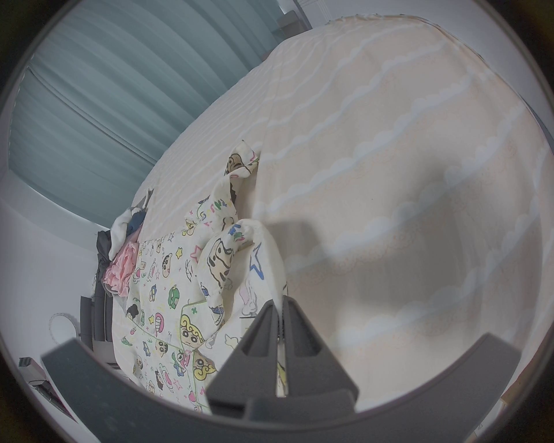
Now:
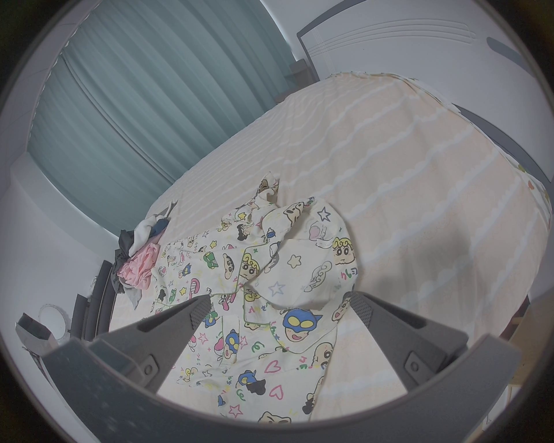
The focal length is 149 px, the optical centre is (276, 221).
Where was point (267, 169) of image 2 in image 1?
[245, 136]
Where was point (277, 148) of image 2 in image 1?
[260, 106]
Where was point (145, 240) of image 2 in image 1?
[123, 240]
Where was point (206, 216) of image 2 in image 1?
[175, 209]
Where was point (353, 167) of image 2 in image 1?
[391, 129]
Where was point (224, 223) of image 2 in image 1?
[188, 223]
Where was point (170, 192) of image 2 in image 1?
[150, 177]
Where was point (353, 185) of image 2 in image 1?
[394, 163]
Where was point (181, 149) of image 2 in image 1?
[160, 126]
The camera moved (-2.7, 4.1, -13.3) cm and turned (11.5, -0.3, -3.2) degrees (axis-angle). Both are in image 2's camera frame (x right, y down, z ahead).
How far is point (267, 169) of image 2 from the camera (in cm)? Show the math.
Same point in image 1: (245, 136)
Lens distortion: too large to triangulate
Estimated depth ≈ 45.5 cm
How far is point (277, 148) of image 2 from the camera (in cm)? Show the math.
Same point in image 1: (260, 106)
Lens distortion: too large to triangulate
Estimated depth ≈ 49.8 cm
